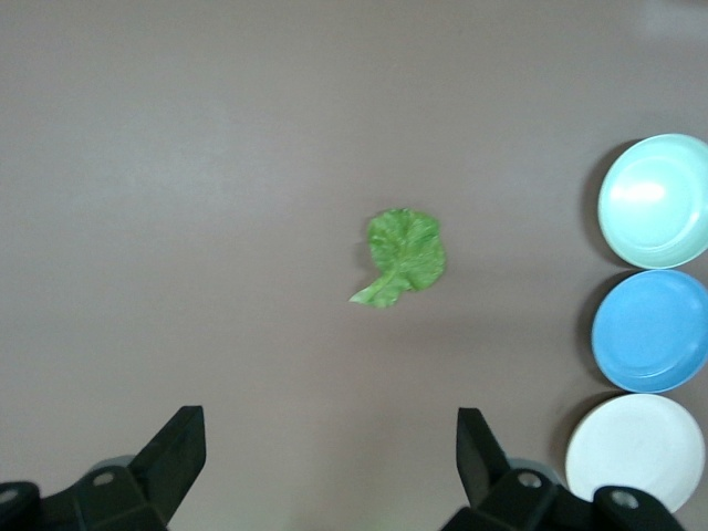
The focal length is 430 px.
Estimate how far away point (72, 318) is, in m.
0.630
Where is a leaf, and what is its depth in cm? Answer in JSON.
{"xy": [404, 237], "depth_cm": 62.8}
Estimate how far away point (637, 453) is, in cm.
70.1
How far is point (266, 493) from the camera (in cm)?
68.3
